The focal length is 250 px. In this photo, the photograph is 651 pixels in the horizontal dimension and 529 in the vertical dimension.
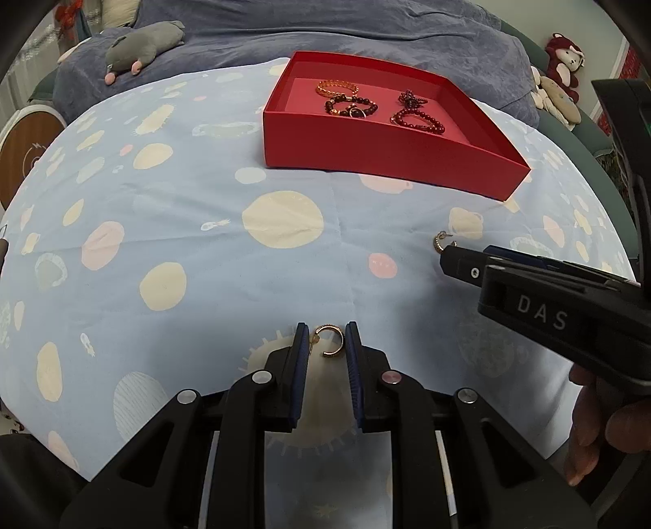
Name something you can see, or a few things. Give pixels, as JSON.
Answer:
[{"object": "small gold half-hoop earring", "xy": [330, 342]}]

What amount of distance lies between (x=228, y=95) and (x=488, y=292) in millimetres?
355

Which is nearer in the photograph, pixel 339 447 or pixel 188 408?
pixel 188 408

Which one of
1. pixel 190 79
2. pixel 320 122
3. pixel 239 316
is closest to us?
pixel 239 316

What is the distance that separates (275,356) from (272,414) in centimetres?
3.3

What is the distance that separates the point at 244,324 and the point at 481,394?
14.7 cm

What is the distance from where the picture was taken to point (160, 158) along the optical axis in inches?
7.36

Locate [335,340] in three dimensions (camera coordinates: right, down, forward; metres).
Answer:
(0.005, 0.040, 0.128)

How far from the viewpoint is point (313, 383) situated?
0.379 feet

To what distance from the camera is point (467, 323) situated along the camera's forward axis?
13.9 cm

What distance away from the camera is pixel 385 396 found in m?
0.07

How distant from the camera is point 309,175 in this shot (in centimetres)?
18.7

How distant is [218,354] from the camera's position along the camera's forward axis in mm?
117

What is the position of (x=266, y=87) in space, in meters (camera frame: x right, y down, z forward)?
(-0.083, -0.248, 0.280)

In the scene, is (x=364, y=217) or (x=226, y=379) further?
(x=364, y=217)

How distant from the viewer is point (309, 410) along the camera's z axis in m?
0.11

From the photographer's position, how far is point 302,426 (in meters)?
0.10

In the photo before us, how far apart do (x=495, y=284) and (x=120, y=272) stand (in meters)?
0.21
